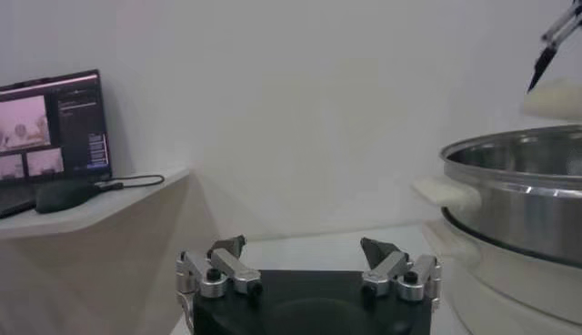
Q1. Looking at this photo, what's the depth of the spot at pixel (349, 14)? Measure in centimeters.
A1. 62.5 centimeters.

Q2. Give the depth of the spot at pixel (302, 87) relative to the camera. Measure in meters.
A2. 0.664 meters.

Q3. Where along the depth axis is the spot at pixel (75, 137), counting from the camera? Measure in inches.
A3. 27.7 inches.

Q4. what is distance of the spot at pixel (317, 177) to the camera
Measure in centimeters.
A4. 69.4 centimeters.

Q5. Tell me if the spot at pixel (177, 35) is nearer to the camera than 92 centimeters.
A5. Yes.

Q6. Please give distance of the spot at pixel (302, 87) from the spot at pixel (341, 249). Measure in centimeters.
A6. 35.8 centimeters.

